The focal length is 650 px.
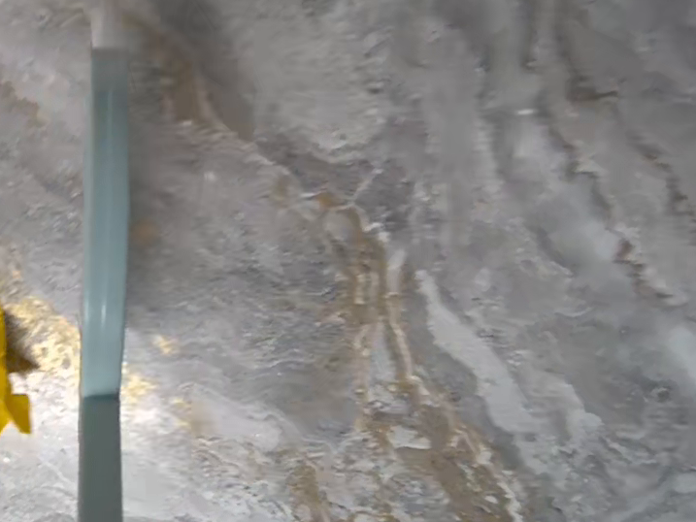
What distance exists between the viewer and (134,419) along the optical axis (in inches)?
8.92

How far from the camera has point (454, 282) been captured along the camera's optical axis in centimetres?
24.6

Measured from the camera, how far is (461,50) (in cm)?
22.8

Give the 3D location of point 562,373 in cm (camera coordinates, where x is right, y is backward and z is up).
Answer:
(6.8, -26.5, -3.8)

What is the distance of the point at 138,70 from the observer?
0.658ft

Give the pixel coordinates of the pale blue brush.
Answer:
(101, 287)

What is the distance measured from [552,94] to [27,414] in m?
0.20

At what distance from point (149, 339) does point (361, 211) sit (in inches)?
3.16

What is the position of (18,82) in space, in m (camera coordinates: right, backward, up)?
(-0.100, -0.191, 0.054)

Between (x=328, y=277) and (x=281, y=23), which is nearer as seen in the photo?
(x=281, y=23)

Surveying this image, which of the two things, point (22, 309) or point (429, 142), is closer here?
point (22, 309)

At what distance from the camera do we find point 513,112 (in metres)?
0.24

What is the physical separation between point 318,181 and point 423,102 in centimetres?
3.7

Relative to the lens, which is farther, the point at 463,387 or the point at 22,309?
the point at 463,387

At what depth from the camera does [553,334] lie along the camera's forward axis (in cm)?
26.1

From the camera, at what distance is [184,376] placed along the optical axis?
22.8 cm

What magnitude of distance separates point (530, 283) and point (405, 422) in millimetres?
59

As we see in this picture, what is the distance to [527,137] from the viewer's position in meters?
0.24
